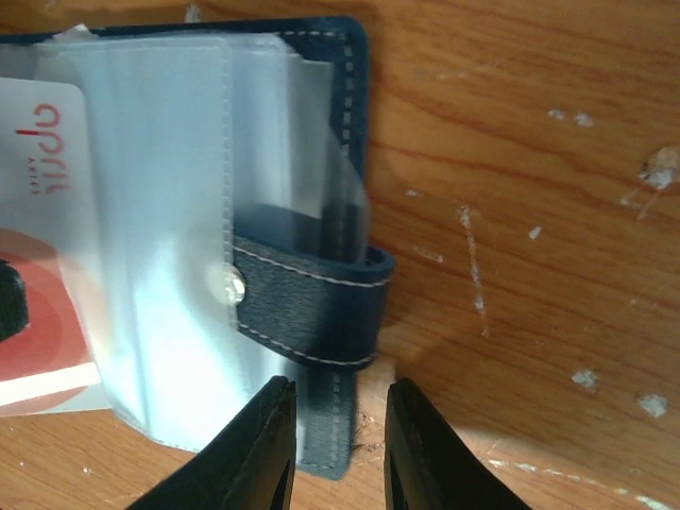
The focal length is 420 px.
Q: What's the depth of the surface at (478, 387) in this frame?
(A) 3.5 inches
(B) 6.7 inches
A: A
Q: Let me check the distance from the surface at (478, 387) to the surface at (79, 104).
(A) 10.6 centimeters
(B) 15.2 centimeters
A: A
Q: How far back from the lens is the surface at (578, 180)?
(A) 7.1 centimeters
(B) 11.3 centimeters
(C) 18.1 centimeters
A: A
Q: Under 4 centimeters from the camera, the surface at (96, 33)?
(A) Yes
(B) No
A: B
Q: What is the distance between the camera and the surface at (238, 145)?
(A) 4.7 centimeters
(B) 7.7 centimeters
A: B
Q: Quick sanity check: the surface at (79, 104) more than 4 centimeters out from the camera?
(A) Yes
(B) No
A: A
